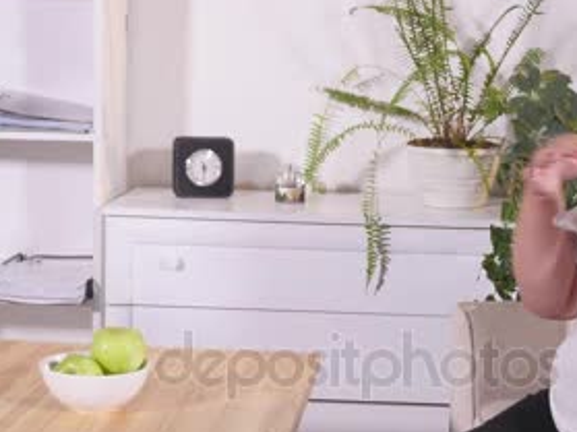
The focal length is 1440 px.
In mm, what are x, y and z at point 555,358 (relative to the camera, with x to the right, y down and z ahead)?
(411, 220, 2205)

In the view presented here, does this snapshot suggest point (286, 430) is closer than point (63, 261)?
Yes

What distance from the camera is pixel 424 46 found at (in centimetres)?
319

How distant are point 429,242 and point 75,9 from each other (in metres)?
1.02

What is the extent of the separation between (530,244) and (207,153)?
1.29 metres

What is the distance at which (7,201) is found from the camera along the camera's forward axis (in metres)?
3.47

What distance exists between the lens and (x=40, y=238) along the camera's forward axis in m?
3.47

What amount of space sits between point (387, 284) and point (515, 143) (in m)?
0.41

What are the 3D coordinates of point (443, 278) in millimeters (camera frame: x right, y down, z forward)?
(328, 131, 3037)

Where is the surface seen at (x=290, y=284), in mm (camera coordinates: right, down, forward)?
(5, 145, 3056)

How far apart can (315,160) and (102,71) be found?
53 cm

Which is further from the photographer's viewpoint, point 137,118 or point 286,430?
point 137,118

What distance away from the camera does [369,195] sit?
10.4 ft

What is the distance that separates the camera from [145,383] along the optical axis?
220cm

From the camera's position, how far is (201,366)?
2303 millimetres

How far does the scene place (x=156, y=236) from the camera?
3.07 meters

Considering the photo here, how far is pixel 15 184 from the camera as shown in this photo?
346 cm

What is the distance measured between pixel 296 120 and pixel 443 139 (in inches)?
15.9

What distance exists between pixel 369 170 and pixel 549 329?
3.28ft

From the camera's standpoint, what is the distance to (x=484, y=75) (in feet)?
11.0

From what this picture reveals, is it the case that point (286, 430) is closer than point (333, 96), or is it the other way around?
point (286, 430)
